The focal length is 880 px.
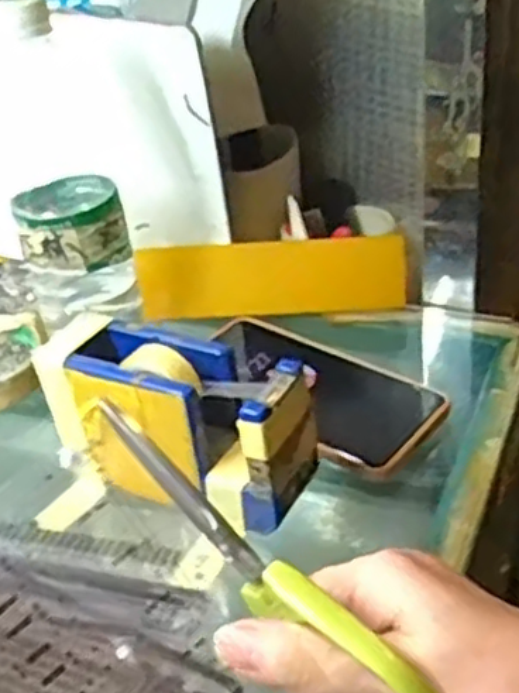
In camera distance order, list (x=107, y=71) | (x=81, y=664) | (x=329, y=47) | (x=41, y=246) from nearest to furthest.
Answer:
(x=81, y=664) → (x=41, y=246) → (x=107, y=71) → (x=329, y=47)

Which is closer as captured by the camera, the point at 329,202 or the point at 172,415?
the point at 172,415

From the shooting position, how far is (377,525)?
67.4 centimetres

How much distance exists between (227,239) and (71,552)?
0.834 ft

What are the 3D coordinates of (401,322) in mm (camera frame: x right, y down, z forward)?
(98, -16, 597)

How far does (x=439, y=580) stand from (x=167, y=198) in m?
0.40

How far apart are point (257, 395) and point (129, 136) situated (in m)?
0.27

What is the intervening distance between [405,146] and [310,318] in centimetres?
14.4

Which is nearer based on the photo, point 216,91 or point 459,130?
point 459,130

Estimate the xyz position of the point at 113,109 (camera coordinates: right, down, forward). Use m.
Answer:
(-0.098, -0.160, 0.599)

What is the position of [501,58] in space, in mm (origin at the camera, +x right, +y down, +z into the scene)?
(155, -185, 553)

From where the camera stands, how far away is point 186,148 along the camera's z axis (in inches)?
22.82

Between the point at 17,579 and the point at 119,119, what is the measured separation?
12.47 inches

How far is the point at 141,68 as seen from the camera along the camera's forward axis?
558mm

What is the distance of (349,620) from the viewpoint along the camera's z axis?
0.27 m

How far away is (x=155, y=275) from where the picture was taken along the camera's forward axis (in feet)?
2.09

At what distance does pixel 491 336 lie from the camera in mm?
570

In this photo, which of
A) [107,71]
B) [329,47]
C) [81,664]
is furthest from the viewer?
[329,47]

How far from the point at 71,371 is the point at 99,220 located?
121 mm

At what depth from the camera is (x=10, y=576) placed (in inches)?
17.01

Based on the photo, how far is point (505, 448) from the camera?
0.48m

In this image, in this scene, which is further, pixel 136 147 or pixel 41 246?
pixel 136 147

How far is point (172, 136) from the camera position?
0.58 metres
